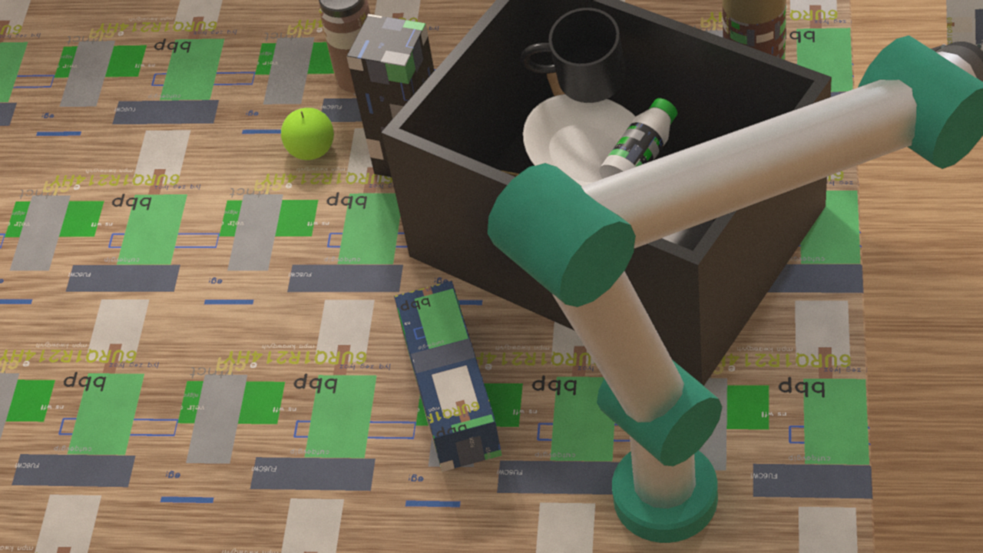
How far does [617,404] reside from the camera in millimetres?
1892

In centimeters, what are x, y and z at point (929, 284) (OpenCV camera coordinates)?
(70.5, 1.3, 308.5)

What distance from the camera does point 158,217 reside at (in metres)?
2.380

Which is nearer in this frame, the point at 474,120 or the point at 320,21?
the point at 474,120

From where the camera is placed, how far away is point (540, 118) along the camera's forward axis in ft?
7.224

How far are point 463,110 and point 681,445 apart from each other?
1.812 ft

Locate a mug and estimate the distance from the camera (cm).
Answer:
(583, 55), 224.2 cm

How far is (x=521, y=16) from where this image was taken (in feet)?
7.475

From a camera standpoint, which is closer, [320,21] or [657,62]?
[657,62]

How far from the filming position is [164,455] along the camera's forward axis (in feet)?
7.072

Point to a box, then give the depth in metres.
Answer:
(448, 376), 2.097 metres

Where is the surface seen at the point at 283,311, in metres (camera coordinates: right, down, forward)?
(-0.246, 0.041, 2.266)

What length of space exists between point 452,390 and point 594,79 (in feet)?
1.287

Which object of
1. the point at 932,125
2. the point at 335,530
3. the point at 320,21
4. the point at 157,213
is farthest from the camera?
the point at 320,21

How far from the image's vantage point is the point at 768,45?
2299mm

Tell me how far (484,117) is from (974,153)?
1258 mm

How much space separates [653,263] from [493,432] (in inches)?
9.98

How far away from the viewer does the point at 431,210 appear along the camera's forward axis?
2187 mm

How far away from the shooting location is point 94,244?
2.363 meters
